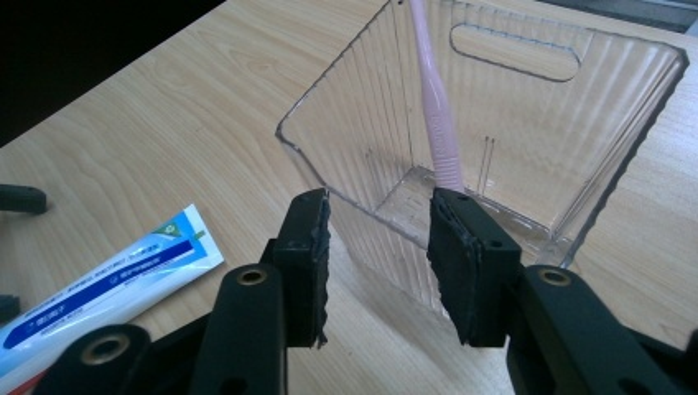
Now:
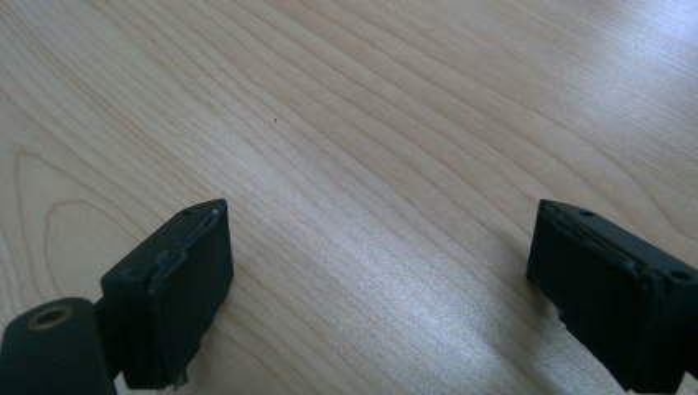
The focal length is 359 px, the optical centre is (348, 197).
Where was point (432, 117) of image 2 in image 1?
out of view
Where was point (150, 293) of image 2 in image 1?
on the gripper
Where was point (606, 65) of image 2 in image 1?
out of view
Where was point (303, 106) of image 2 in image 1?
out of view
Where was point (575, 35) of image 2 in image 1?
out of view
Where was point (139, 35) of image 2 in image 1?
out of view
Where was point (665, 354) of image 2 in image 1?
on the gripper
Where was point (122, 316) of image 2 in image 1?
on the gripper
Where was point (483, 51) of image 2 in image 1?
out of view
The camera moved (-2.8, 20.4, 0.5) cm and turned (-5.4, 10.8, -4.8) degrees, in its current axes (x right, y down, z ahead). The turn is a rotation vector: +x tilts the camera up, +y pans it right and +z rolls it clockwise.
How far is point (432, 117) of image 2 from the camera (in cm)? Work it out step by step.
Same point in image 1: out of view, so can't triangulate
Estimated depth ≈ 12.7 cm
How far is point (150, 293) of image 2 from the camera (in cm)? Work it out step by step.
Same point in image 1: it moves with the camera, so can't triangulate
Estimated depth ≈ 5.6 cm
